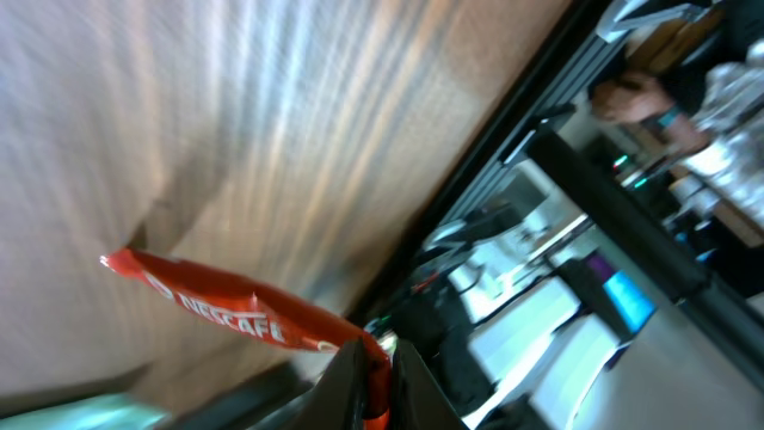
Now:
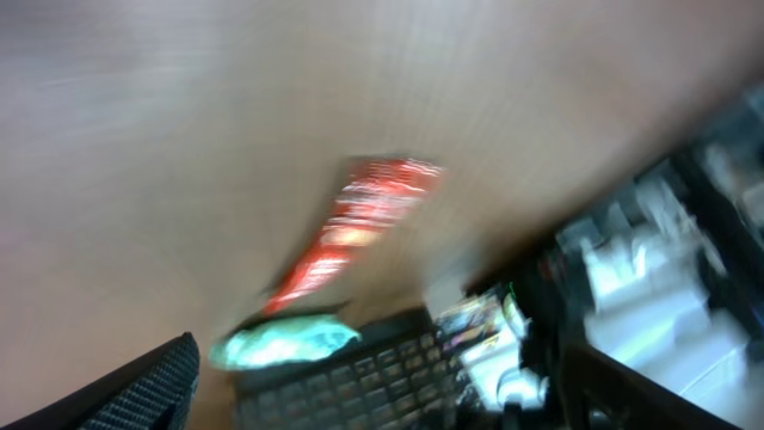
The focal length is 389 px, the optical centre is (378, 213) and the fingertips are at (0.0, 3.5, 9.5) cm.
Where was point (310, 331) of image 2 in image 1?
[67, 427]
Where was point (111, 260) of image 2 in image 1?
out of view
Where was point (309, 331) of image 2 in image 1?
[64, 427]
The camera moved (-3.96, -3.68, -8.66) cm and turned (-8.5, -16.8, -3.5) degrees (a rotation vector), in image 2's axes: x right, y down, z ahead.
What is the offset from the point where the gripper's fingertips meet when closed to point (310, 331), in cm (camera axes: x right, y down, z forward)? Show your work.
Same point in image 1: (67, 427)
Lens distortion: small
Without the rotation = (67, 427) rotated by (8.5, 16.8, 3.5) degrees = (226, 319)
Parallax in x = 226 − 310 = -84 px
Pixels from centre = 226 − 378 = -152 px
Depth = (focal length × move right − pixels from centre × move ahead) / parallax = (389 × (-3.96) − (-152) × (-8.66)) / (-84) = (-1540.44 − 1316.32) / (-84) = -2856.76 / (-84) = 34.0 cm
Right of the camera = (x − centre x) × depth / focal length = (310 − 378) × 34.0 / 389 = -5.9 cm
Down from the camera = (y − centre y) × depth / focal length = (331 − 213) × 34.0 / 389 = 10.3 cm
From the fingertips = (right, down, depth) − fingertips = (-5.9, 10.3, 34.0) − (0.0, 3.5, 9.5) = (-5.9, 6.8, 24.5) cm
If I closed now, would that point be between the fingertips? no
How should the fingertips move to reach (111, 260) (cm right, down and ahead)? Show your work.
Same point in image 1: out of view, so can't triangulate
Depth ≈ 15.1 cm
Right of the camera ≈ -10.5 cm
Down from the camera ≈ 1.9 cm
From the fingertips = (right, down, depth) − fingertips = (-10.5, 1.9, 15.1) − (0.0, 3.5, 9.5) = (-10.5, -1.6, 5.6) cm
If I closed now, would that point be between the fingertips? no
